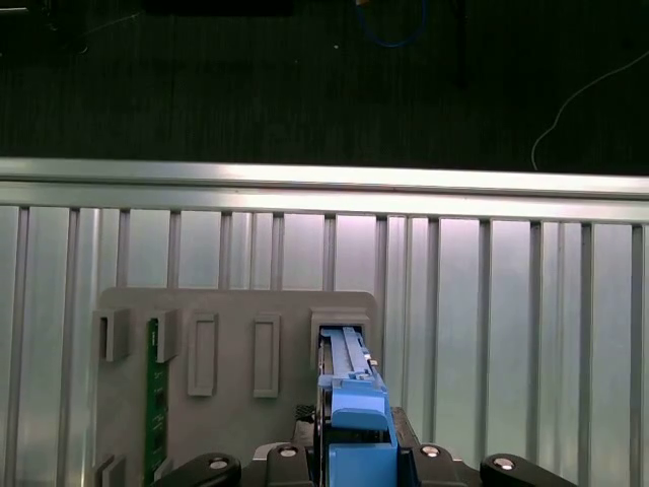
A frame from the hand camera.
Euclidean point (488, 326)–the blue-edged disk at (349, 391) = 0.209 m.
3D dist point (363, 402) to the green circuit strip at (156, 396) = 0.211 m.
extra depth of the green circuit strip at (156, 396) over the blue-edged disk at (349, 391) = 0.147 m.
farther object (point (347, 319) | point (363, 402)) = Point (347, 319).
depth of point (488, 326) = 0.306 m.
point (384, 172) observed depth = 0.307 m.
